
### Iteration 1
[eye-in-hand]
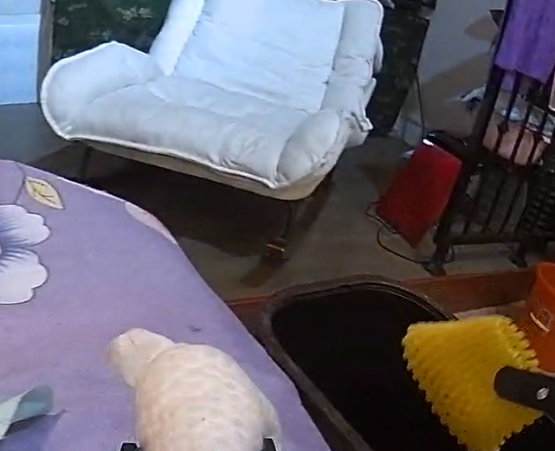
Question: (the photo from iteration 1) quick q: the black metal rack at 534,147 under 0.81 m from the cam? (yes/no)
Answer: no


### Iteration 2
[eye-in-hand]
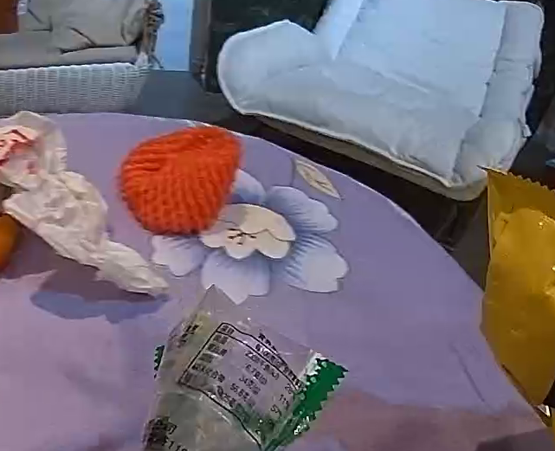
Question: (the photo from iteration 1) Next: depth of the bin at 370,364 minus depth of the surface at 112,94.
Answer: -0.8 m

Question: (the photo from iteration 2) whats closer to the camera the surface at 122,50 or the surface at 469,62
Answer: the surface at 122,50


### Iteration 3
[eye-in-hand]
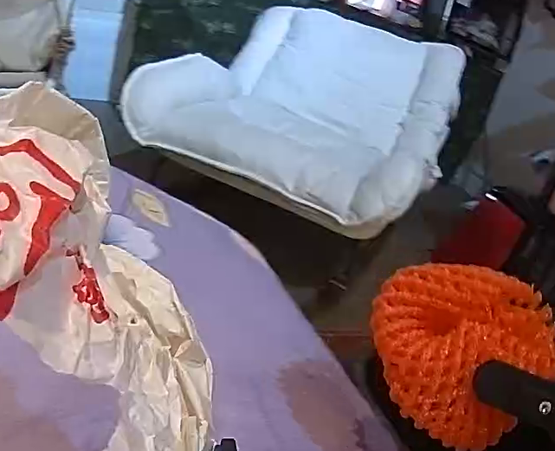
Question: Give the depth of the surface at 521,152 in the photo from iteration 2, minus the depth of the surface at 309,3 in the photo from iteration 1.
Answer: 0.7 m

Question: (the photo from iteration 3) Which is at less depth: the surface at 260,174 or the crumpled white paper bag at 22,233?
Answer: the crumpled white paper bag at 22,233

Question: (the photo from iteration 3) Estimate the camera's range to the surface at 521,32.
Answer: 2.7 m

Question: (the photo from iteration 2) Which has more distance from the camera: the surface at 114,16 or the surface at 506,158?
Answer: the surface at 114,16

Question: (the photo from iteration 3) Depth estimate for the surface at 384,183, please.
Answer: 1.2 m

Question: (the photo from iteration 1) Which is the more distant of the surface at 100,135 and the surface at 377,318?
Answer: the surface at 100,135

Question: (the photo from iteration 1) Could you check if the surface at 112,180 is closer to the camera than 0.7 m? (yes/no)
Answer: no

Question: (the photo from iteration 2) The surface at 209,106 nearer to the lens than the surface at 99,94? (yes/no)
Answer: no

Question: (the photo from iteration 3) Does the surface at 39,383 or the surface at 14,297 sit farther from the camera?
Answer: the surface at 39,383

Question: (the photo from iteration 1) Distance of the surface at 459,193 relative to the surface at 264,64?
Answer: 0.8 m

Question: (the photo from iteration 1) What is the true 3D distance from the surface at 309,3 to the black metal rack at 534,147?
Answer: 0.9 m

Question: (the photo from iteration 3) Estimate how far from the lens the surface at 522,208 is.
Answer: 1.6 m

